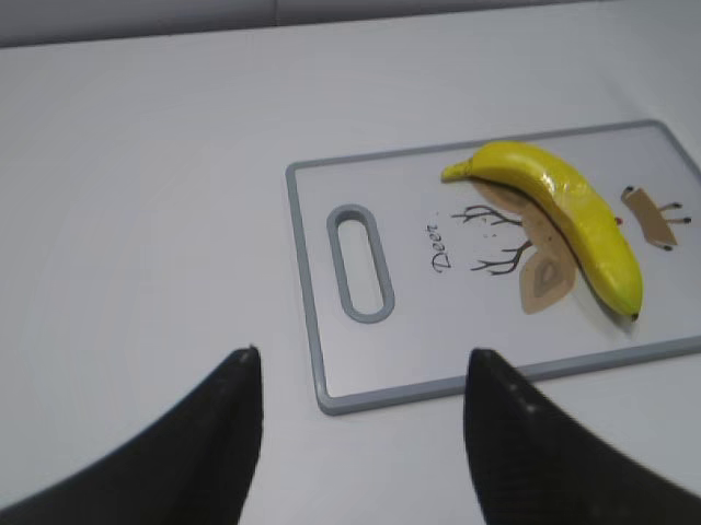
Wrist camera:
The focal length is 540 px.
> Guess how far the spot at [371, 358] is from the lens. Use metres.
About 0.373 metres.
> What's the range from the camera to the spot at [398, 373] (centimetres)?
About 36.7 centimetres.
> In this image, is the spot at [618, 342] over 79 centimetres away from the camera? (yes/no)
No.
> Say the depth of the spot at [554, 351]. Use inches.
About 14.8 inches.
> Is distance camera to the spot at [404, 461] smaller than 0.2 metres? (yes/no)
No.
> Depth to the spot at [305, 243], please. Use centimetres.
About 43.3 centimetres.
